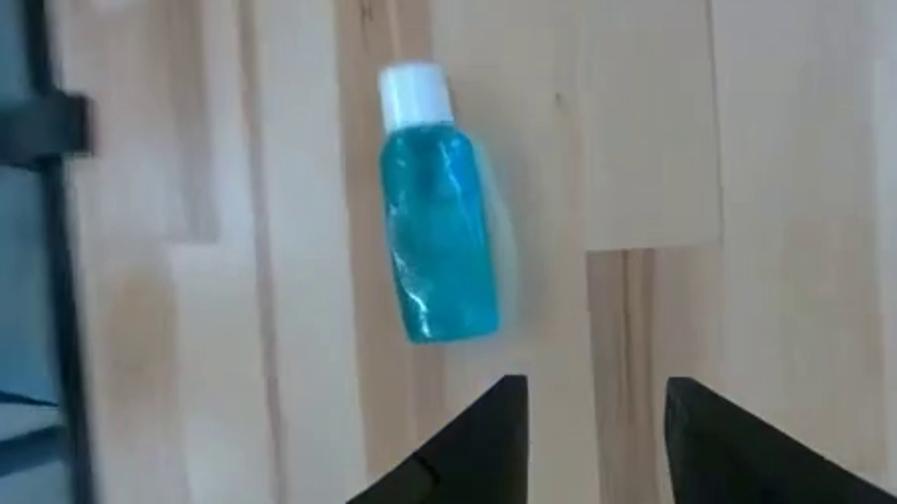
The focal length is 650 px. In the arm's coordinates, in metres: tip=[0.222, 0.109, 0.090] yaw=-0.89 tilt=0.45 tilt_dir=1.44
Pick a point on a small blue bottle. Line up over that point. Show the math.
Small blue bottle: at (437, 235)
Spot straight below the gripper: (669, 338)
Offset right in the picture ≈ -0.072 m
Offset up in the picture ≈ 0.032 m
Picture right, in the arm's axes = (cos(yaw), sin(yaw)) = (cos(-0.89), sin(-0.89)) = (0.629, -0.777)
Picture up, in the arm's axes = (-sin(yaw), cos(yaw)) = (0.777, 0.629)
Move = offset right × picture right + offset up × picture up = -0.072 × (0.629, -0.777) + 0.032 × (0.777, 0.629) = (-0.020, 0.076) m
Goal = tip + move = (0.222, 0.109) + (-0.020, 0.076) = (0.202, 0.185) m
Distance to move = √((-0.020)² + 0.076²) = 0.079 m
Lined up before moving (within 0.02 m)? 0.079 ≥ 0.02, so no
